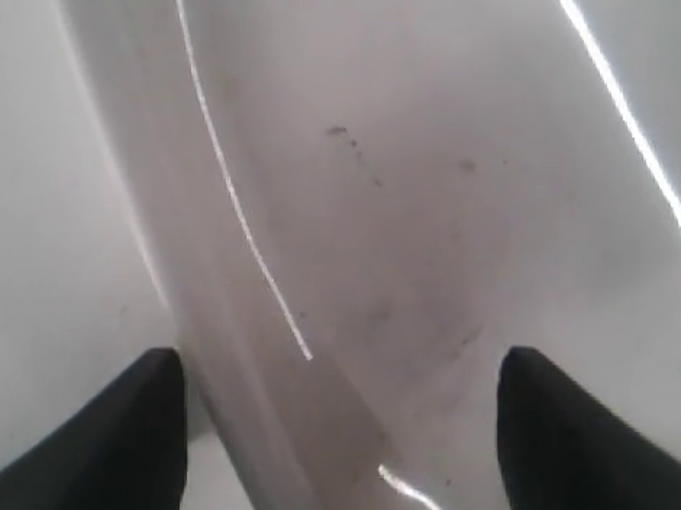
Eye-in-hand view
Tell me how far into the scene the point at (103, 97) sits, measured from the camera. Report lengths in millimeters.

Approximately 122 millimeters

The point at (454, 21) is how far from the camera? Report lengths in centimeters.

Approximately 15.3 centimeters

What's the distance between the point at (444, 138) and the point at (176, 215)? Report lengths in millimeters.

Approximately 60 millimeters

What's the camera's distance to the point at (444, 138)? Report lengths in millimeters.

Approximately 153 millimeters

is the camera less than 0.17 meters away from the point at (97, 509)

Yes

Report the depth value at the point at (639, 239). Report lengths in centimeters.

Approximately 17.9 centimeters

